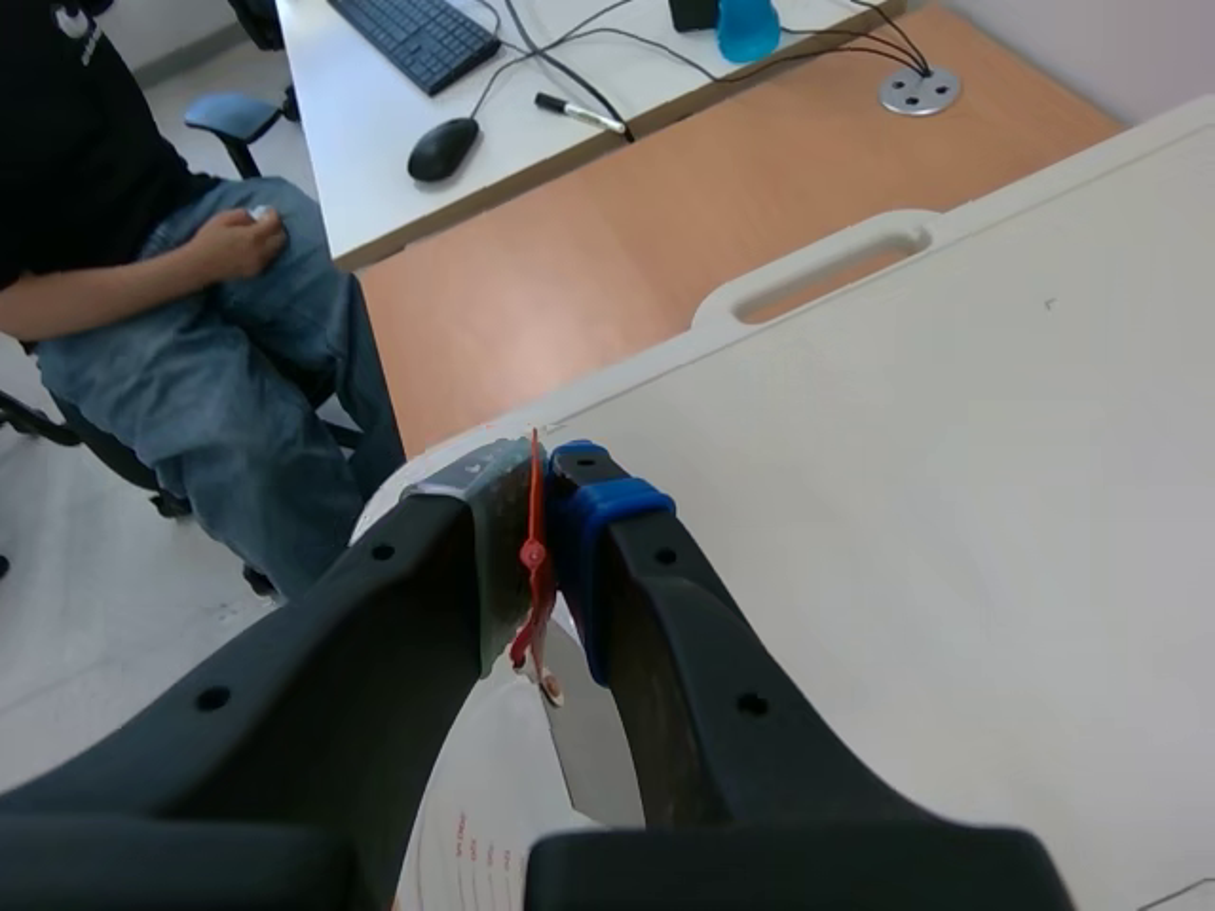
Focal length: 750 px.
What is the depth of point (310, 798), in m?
0.069
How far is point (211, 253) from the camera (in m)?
1.008
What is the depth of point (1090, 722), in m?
0.248
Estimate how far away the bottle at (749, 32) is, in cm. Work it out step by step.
Physical size ~ 6.8 cm
Edge pixels: (716, 32), (779, 32)
Size in the image = 779 - 716 = 63 px
Distance from the camera = focal length * physical size / size in the image = 750 * 6.8 / 63 = 81.0 cm
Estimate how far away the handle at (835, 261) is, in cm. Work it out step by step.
Physical size ~ 13.7 cm
Edge pixels: (696, 326), (937, 214)
Size in the image = sqrt((937 - 696)**2 + (326 - 214)**2) = 266 px
Distance from the camera = focal length * physical size / size in the image = 750 * 13.7 / 266 = 38.6 cm
